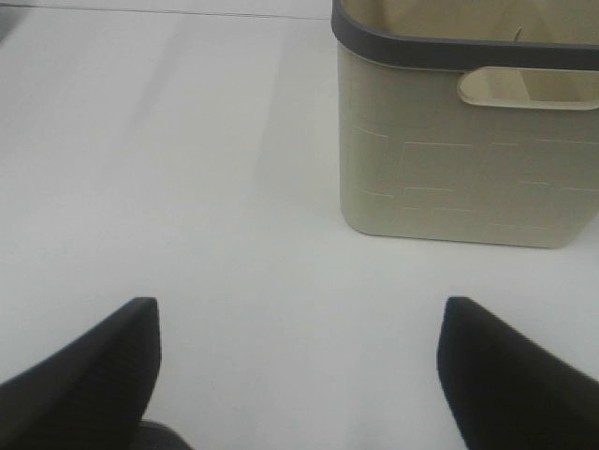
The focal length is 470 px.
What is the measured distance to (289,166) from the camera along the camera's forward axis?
486 millimetres

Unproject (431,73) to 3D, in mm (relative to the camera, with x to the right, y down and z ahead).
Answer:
(77, -79, 275)

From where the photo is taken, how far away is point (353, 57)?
0.942ft

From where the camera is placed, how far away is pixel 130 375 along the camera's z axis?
10.0 centimetres

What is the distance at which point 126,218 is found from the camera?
17.39 inches

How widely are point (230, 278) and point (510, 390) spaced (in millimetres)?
330

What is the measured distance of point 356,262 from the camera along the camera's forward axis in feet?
1.346

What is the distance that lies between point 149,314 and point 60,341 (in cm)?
30.8

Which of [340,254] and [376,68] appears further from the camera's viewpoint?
[340,254]

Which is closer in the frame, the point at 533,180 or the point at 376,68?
the point at 376,68

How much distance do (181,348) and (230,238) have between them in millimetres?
107

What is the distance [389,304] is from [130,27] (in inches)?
20.48

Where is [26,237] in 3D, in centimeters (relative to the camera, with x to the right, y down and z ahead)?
(-24.7, 2.6, 42.9)

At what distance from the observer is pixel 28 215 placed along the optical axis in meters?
0.445

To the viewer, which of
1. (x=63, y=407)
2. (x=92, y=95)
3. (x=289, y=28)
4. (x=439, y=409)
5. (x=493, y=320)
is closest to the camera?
(x=63, y=407)

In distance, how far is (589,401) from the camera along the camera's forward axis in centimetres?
7.3

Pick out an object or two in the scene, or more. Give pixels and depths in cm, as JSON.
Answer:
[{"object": "beige basket", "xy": [468, 169], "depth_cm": 33.8}]

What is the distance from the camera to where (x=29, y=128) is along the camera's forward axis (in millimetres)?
520
